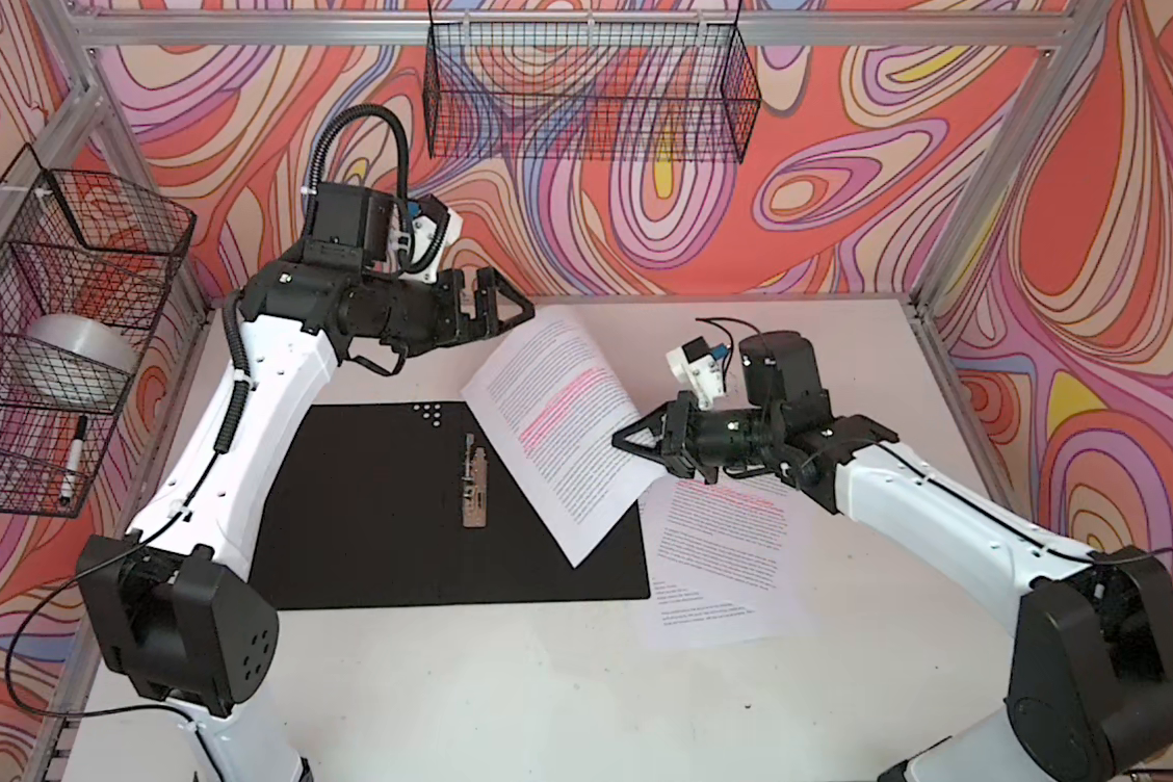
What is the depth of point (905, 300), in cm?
127.5
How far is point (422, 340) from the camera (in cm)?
71.8
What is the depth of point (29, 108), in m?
0.86
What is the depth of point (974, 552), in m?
0.51
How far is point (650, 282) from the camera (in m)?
1.26
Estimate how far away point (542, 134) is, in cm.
107.3
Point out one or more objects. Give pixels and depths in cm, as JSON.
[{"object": "silver tape roll", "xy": [80, 362], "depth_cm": 71.4}]
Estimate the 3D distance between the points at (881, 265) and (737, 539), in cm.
57.9
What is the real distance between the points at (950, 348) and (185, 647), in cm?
119.3
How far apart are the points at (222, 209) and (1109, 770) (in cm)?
116.8
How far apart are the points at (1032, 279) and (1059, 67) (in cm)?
26.9
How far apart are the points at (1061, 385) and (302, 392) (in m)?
0.94
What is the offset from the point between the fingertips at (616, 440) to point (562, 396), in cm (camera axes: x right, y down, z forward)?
-5.7, -4.6, 5.9
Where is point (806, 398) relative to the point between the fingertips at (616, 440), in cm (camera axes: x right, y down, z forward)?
15.5, -5.0, -14.8
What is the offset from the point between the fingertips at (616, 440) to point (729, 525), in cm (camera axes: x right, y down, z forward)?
16.1, 12.2, 14.3
